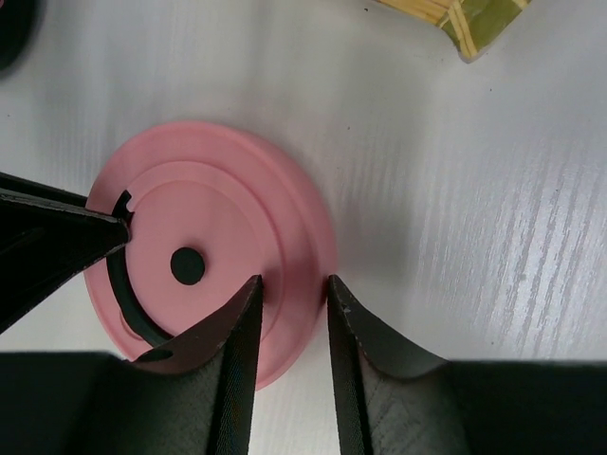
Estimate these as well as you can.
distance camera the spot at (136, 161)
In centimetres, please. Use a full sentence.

The distance from the camera to the spot at (136, 161) is 16.2 centimeters.

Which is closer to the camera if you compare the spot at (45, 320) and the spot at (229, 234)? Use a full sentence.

Of the spot at (45, 320) and the spot at (229, 234), the lower depth value goes to the spot at (229, 234).

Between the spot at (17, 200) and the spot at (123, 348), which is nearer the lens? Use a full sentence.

The spot at (123, 348) and the spot at (17, 200) differ in depth, and the closer of them is the spot at (17, 200).

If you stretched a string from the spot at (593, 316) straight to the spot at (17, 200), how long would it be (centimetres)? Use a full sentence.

The distance separating the spot at (593, 316) and the spot at (17, 200) is roughly 20.5 centimeters.

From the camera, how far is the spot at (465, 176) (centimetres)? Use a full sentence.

The range from the camera to the spot at (465, 176) is 13.5 centimeters.

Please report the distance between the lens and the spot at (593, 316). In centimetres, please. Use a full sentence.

The spot at (593, 316) appears at a camera distance of 12.7 centimeters.

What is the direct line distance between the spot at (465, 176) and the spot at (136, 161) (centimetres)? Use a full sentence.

The actual distance between the spot at (465, 176) and the spot at (136, 161) is close to 13.6 centimeters.

